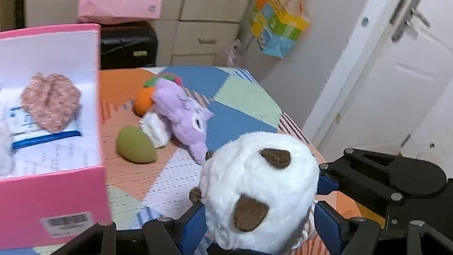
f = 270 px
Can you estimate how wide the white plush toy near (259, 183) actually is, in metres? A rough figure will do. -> Around 0.07 metres
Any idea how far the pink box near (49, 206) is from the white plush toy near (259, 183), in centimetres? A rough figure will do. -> Around 17 centimetres
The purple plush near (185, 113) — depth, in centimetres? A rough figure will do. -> Around 34 centimetres
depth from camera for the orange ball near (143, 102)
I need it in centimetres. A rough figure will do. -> Around 36 centimetres
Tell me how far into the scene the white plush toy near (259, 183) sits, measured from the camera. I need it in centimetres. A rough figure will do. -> Around 14 centimetres
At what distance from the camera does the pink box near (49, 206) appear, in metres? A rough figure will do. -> Around 0.16 metres
